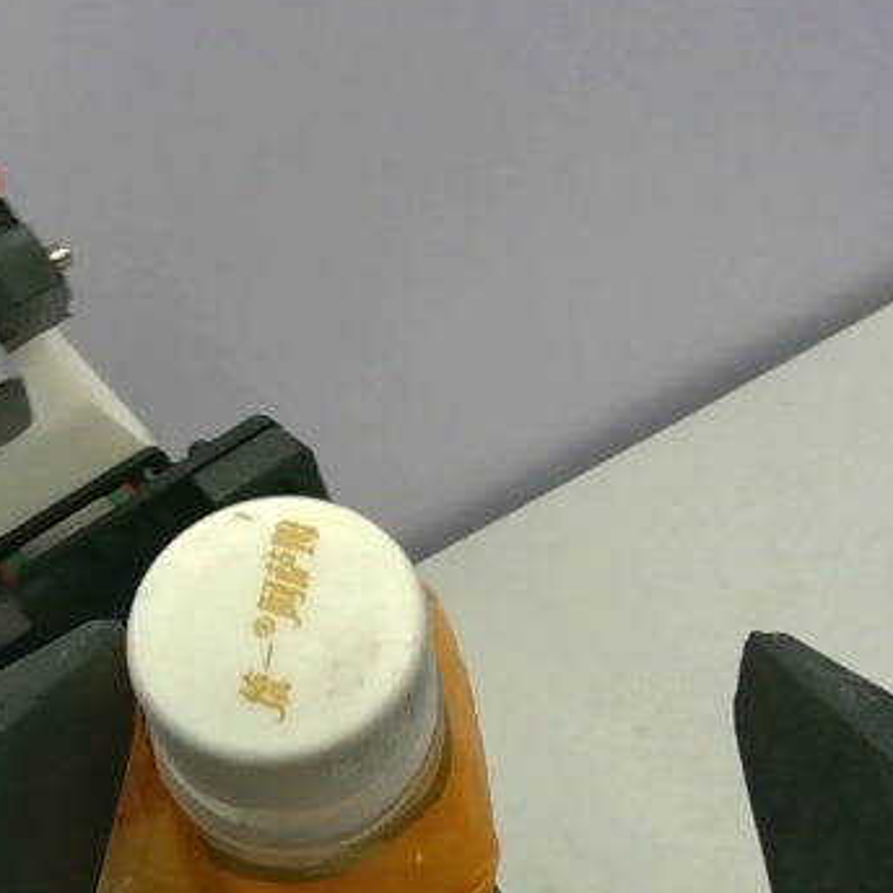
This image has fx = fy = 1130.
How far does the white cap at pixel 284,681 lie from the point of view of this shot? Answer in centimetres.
10.6 centimetres
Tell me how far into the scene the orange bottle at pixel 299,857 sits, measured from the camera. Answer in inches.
4.7 inches
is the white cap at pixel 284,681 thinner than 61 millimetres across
yep
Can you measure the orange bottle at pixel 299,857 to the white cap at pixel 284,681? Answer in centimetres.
2.6 centimetres
